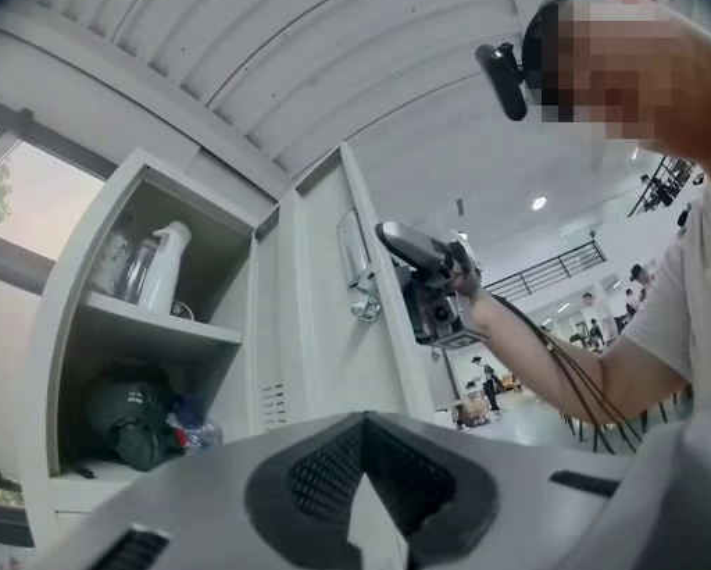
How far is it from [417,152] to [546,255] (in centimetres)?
613.1

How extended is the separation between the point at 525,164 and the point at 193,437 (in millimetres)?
2345

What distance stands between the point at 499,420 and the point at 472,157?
5.013 m

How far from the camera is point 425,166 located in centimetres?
145.2

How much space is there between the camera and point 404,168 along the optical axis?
57.72 inches

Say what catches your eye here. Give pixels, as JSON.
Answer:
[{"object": "door", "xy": [329, 319]}]

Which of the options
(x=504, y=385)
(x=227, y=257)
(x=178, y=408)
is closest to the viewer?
(x=178, y=408)

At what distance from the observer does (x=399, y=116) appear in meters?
1.139

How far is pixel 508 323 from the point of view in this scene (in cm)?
23.8

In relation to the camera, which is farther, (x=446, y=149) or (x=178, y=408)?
(x=446, y=149)

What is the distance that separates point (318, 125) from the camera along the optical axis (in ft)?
3.725

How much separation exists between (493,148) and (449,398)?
1.792 metres

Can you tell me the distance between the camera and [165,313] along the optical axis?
266 millimetres

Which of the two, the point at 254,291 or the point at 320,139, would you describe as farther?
the point at 320,139

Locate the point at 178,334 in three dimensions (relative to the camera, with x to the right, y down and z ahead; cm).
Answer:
(-27.7, 7.0, 26.6)

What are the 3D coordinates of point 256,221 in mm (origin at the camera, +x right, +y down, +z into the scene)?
(-212, -139, 426)

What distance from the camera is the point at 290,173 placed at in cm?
138.1

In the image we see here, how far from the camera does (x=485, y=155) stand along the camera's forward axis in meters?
1.353
